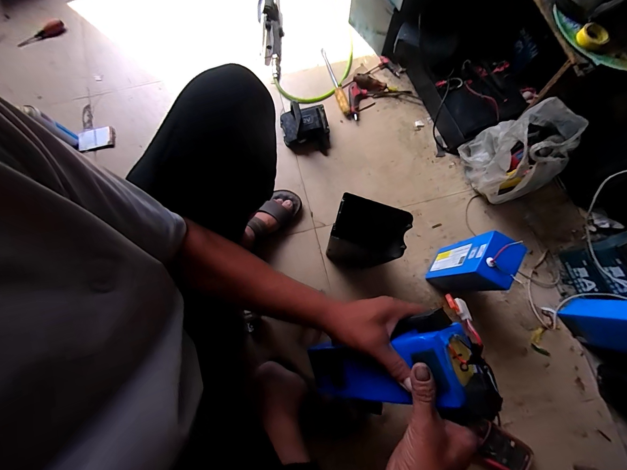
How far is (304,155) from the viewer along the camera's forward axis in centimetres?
87.5

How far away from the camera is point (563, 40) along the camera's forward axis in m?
0.644

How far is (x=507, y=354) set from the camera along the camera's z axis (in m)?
0.766

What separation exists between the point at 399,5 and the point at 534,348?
38.78 inches

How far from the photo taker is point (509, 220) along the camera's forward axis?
84.4cm

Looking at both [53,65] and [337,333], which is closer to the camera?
[337,333]

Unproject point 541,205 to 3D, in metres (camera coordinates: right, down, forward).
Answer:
(0.670, -0.089, 0.860)

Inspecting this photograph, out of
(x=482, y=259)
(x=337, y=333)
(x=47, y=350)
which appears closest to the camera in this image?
(x=47, y=350)

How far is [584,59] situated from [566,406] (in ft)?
2.708

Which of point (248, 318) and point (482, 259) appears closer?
point (482, 259)

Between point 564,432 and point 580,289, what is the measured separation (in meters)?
0.361

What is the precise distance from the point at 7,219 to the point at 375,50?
105.2 cm

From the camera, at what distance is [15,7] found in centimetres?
96.9

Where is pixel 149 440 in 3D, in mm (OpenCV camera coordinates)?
(-112, 140, 201)

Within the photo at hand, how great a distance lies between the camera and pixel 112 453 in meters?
0.183

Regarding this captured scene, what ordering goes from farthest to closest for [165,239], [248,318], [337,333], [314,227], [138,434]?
[314,227]
[248,318]
[337,333]
[165,239]
[138,434]

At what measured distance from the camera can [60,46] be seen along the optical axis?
0.950 metres

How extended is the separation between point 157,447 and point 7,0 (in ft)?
5.038

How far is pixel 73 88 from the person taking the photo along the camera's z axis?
3.080ft

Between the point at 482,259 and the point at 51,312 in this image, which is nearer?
the point at 51,312

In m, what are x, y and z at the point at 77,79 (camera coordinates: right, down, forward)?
(-0.786, -0.518, 0.947)

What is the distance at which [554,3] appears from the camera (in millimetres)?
652

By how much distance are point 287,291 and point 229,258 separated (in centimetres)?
8.7
